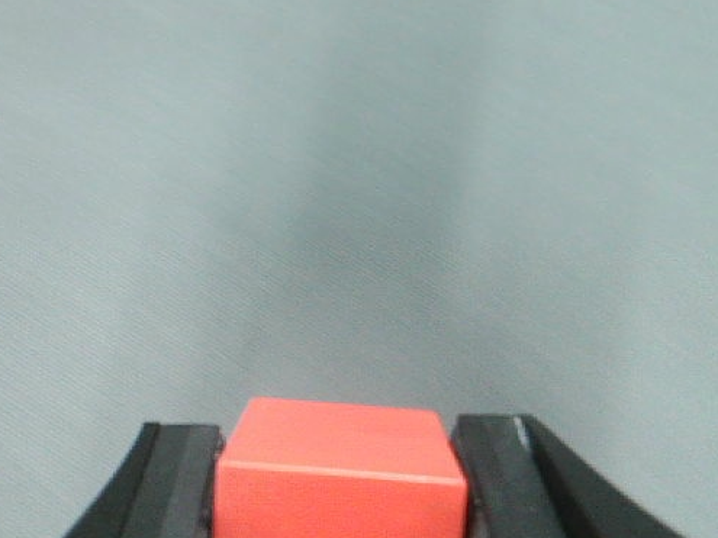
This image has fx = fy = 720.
Query: Guess how far the point at [686, 411] is from the lens. Answer in inches. Reply in plain English.
Result: Approximately 10.3in.
Query: Kindly provide the distance between the point at [569, 244] and the point at [686, 411]. Answer in inches. Reply in plain English.
Result: I get 2.8in.
Query: Please compute the straight-line distance between the point at [145, 100] and the point at [393, 151]. Answer in inches. Reply in plain English.
Result: Approximately 3.7in.
Query: In the actual world, the point at [105, 54] is how far from the point at [341, 337] in inches? Reply in plain English.
Result: The distance is about 5.4in.
